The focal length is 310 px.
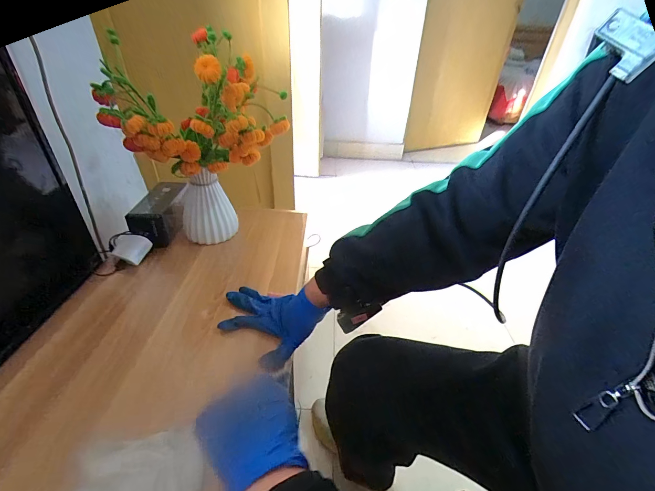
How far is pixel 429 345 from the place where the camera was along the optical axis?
45.8 centimetres

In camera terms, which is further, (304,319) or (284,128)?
(284,128)

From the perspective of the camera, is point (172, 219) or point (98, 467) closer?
point (98, 467)

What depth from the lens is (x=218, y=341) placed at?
500 mm

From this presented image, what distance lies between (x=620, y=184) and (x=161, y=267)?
721mm

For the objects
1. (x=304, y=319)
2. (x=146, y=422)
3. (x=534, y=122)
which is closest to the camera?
(x=534, y=122)

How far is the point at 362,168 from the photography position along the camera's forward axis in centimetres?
263.8

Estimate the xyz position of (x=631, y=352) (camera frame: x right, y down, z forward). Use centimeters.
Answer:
(18.0, 6.3, 18.5)

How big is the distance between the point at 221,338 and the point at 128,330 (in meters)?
0.166

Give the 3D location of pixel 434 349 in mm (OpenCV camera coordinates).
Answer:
(156, 151, 456)

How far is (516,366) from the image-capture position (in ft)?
1.354

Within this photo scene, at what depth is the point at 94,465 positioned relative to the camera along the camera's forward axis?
338 mm

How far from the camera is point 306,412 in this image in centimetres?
85.6

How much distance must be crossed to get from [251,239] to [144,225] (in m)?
0.225

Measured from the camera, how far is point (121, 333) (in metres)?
0.520

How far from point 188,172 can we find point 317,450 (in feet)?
2.399

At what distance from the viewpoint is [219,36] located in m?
0.630

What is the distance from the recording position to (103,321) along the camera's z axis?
1.742ft

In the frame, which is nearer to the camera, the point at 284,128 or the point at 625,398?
the point at 625,398

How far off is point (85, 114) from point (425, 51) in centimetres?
203.6

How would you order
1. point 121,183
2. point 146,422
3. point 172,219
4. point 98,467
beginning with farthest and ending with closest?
point 121,183
point 172,219
point 146,422
point 98,467

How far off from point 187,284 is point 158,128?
275 millimetres

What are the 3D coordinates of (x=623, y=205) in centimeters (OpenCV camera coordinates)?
(17.7, -2.4, 18.8)
